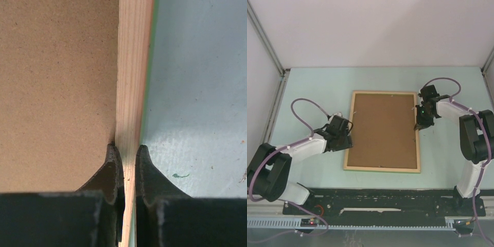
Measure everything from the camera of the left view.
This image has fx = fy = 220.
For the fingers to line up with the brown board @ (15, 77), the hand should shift 0.078 m left.
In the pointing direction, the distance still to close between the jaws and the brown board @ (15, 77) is 0.040 m.
